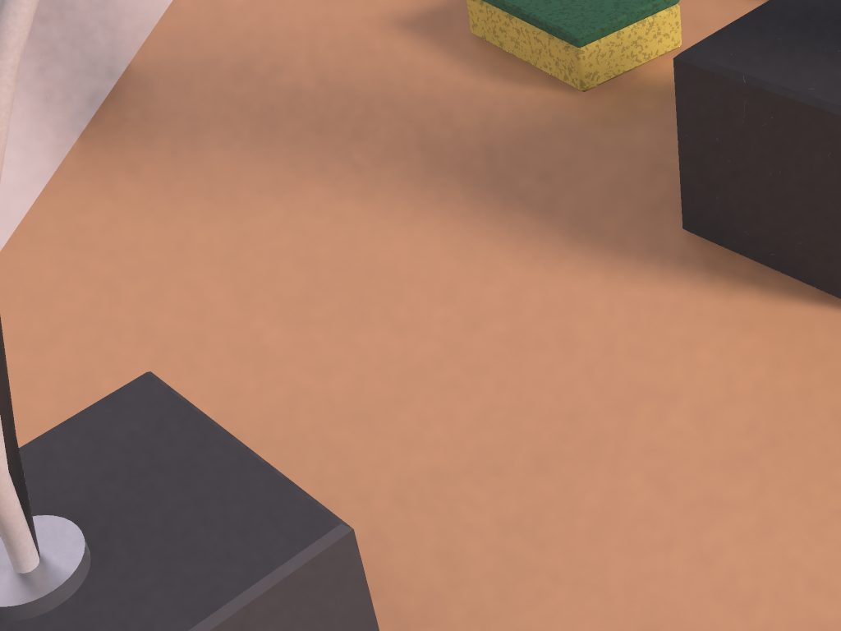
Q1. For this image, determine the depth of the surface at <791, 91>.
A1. roughly 473 millimeters

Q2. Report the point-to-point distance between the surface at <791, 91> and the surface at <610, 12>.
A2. roughly 183 millimeters

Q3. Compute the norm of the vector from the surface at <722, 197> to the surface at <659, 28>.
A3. roughly 155 millimeters

